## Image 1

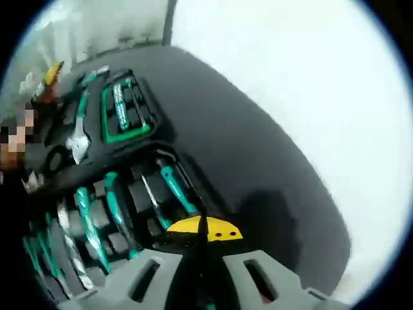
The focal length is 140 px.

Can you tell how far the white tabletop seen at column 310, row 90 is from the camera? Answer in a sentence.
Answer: In camera coordinates, the white tabletop seen at column 310, row 90 has a depth of 7.5 inches.
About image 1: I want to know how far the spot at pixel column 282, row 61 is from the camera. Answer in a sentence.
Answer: The distance from the camera to the spot at pixel column 282, row 61 is 8.3 inches.
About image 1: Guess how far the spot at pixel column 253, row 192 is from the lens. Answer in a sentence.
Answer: Along the camera's viewing axis, the spot at pixel column 253, row 192 is 6.7 inches out.
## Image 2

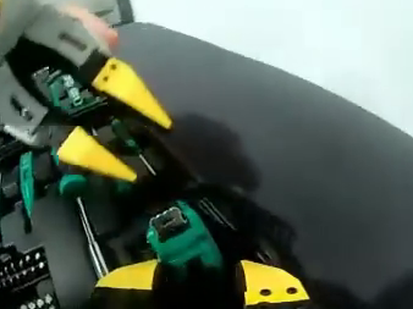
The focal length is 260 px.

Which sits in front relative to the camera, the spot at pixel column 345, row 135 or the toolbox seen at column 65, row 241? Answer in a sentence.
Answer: Of the spot at pixel column 345, row 135 and the toolbox seen at column 65, row 241, the lower depth value goes to the toolbox seen at column 65, row 241.
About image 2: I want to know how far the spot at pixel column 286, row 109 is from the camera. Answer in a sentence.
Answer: From where the picture was taken, the spot at pixel column 286, row 109 is about 11.6 inches away.
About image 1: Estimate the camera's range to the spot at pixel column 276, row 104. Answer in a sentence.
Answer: The depth of the spot at pixel column 276, row 104 is 11.1 inches.
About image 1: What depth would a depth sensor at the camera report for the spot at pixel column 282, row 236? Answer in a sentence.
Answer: In camera coordinates, the spot at pixel column 282, row 236 has a depth of 5.3 inches.
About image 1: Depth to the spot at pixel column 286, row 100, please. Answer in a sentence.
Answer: From where the picture was taken, the spot at pixel column 286, row 100 is about 9.9 inches away.
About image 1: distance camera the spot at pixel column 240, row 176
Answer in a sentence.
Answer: The z-distance from the camera to the spot at pixel column 240, row 176 is 7.1 inches.
